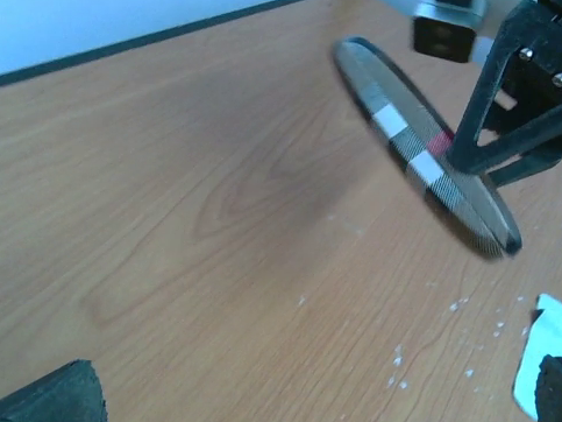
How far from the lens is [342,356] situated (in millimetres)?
303

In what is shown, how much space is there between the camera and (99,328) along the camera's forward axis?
269mm

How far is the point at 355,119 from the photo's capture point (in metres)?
0.500

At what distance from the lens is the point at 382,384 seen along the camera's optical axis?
0.298 meters

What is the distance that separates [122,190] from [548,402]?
310 millimetres

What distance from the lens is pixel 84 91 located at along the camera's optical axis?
1.298ft

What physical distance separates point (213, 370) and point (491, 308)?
0.797 feet

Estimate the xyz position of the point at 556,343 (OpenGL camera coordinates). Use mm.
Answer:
(235, -113, -369)

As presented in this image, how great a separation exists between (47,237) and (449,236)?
331 mm

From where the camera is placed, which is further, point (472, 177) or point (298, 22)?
point (298, 22)

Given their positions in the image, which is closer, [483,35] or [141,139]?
[483,35]

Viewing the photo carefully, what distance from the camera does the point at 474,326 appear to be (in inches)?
13.97

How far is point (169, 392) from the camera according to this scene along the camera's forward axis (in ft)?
0.842

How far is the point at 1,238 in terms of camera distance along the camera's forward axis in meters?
0.288

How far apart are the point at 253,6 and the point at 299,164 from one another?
0.330m

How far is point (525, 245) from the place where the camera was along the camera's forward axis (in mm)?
446

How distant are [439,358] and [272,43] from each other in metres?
0.403

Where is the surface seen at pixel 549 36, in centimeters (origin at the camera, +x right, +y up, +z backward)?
(13.3, 8.6, -21.6)

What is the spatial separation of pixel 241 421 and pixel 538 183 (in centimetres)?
46.2

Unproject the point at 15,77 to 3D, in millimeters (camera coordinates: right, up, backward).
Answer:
(-220, 111, -393)

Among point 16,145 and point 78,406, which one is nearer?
point 78,406

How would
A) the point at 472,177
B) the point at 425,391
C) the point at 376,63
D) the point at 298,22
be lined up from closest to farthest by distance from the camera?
the point at 472,177, the point at 376,63, the point at 425,391, the point at 298,22

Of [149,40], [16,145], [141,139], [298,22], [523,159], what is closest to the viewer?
[523,159]
